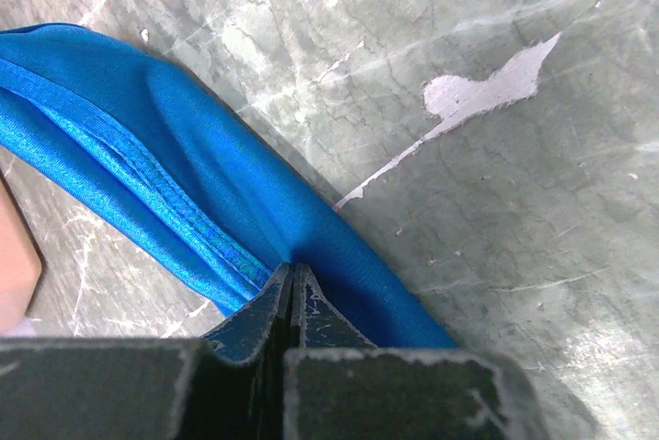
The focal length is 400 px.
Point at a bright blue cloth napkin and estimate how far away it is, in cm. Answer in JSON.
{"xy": [88, 106], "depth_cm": 14.4}
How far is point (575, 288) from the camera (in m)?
0.101
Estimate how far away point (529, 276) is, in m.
0.107
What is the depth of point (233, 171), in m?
0.148
